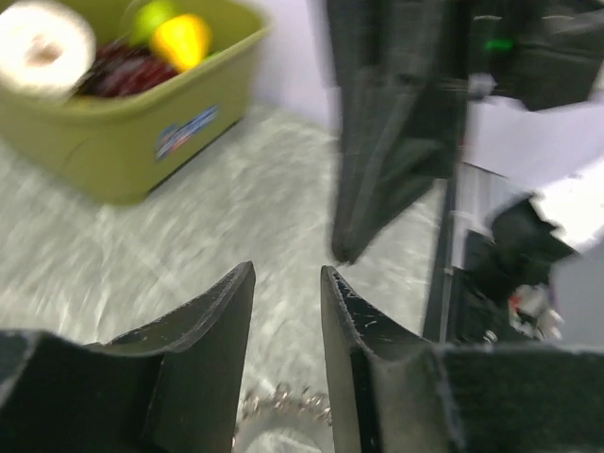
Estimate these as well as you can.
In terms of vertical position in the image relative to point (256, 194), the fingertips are further down.
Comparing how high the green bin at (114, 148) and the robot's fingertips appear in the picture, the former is higher.
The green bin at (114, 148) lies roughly 0.330 metres from the fingertips.
